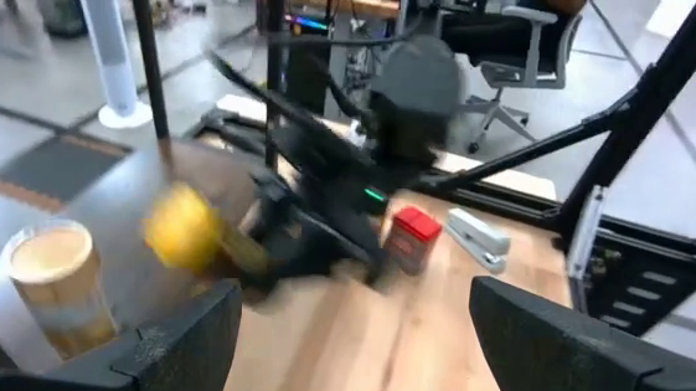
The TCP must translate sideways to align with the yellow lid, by 10 cm left.
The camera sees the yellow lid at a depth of 26 cm.
